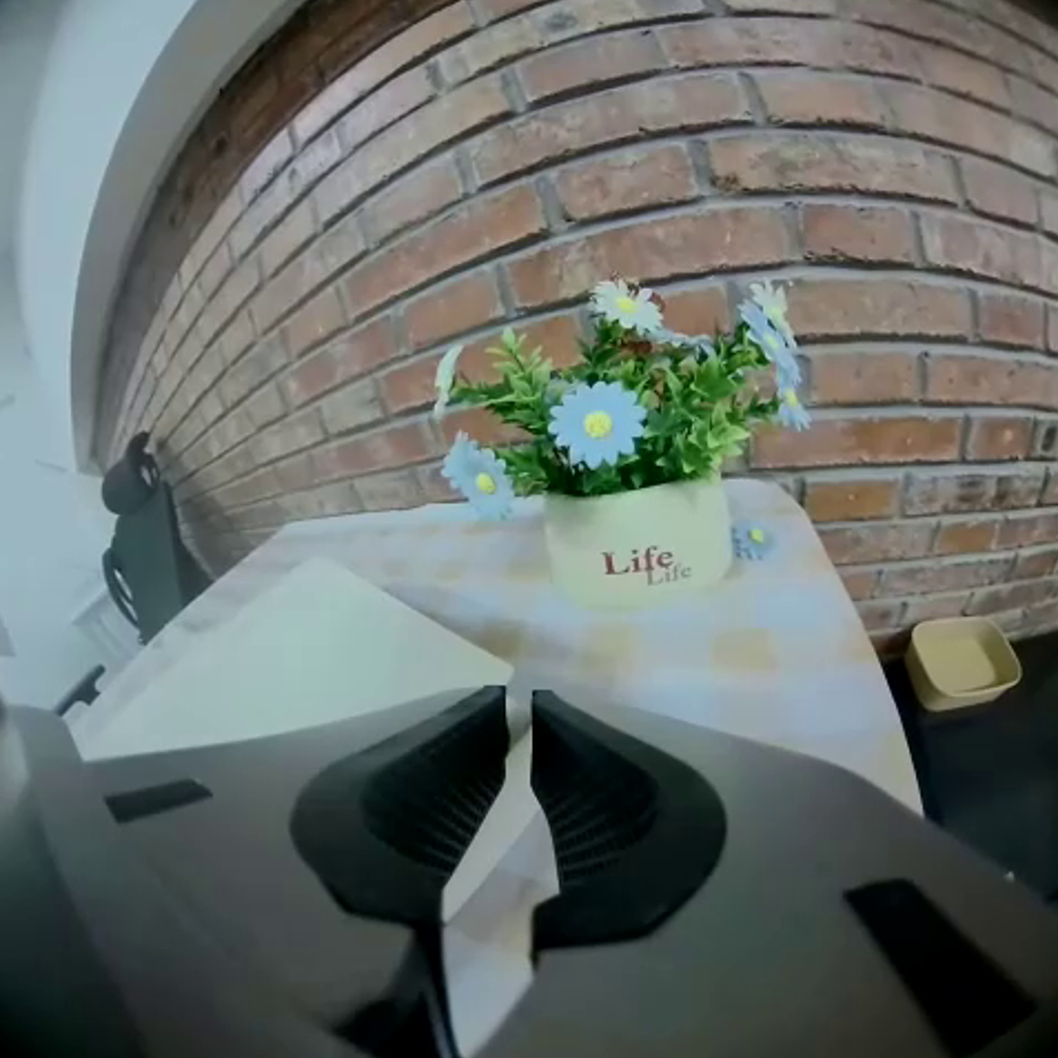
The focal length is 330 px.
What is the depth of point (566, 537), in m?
0.20
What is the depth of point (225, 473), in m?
0.57
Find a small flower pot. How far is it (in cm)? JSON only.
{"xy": [637, 542], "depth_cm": 17.6}
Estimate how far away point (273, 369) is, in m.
0.39
